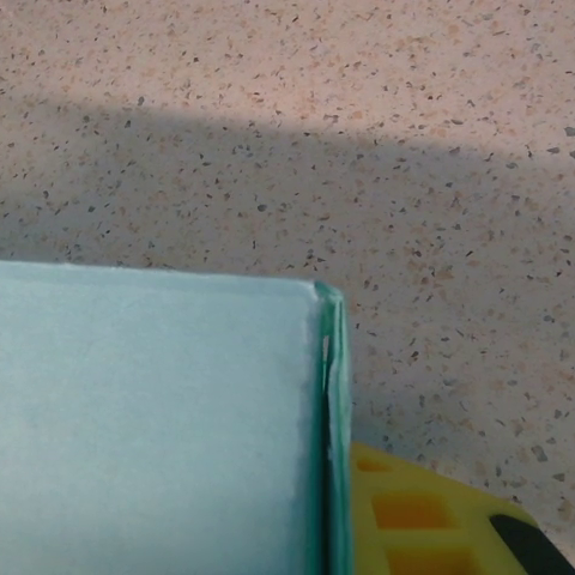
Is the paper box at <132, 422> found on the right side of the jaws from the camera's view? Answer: No.
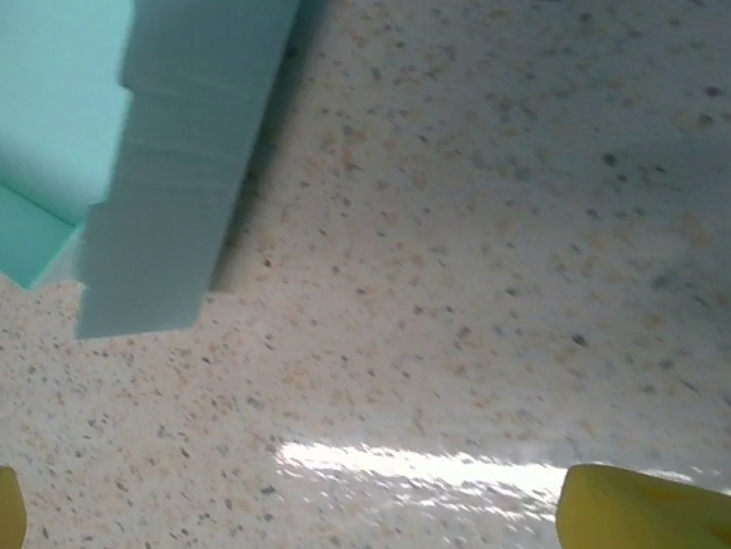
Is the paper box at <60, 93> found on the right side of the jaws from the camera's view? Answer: No.
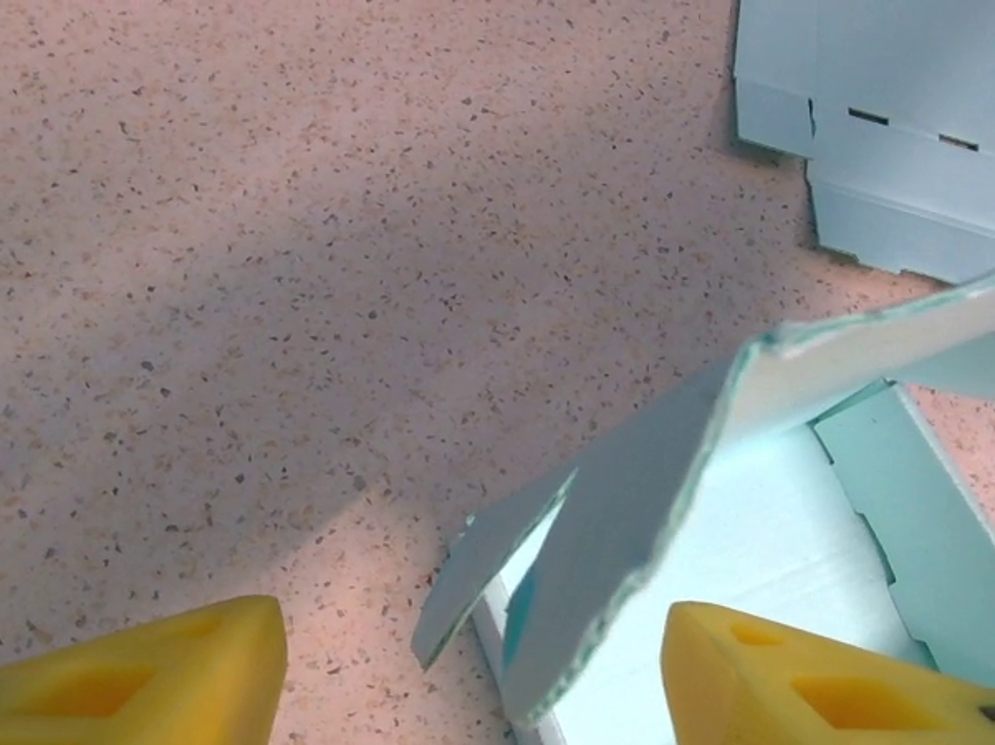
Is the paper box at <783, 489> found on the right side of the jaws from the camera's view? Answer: Yes.
